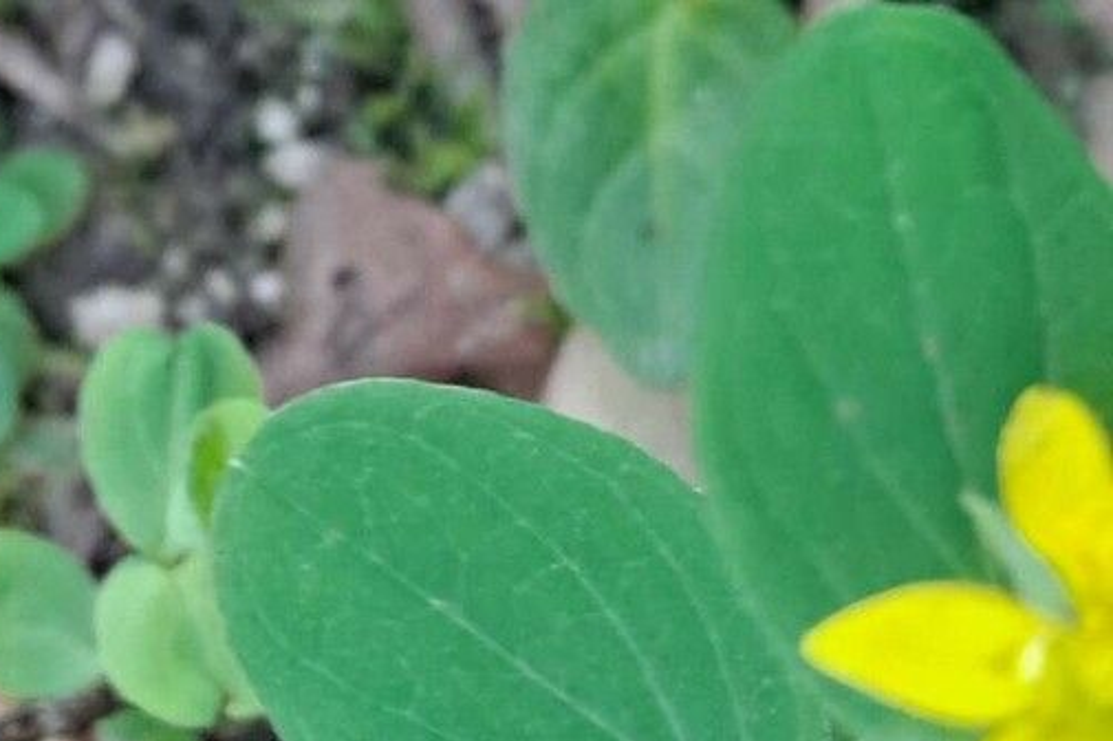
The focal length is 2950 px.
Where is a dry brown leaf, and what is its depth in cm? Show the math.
Location: (400, 296)
Edge pixels: (287, 254), (552, 349)
Size in pixels = √((552 − 287)² + (349 − 254)²) = 282 px
True size ≈ 1.6 cm
Distance = focal length × true size ÷ size in pixels = 2950 × 1.6 ÷ 282 = 16.7 cm
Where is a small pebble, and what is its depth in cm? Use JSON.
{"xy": [113, 312], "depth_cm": 16.6}
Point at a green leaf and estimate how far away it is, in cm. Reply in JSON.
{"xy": [510, 660], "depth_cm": 11.0}
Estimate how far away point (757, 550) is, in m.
0.097
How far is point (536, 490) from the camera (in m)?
0.108
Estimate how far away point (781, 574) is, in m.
0.098
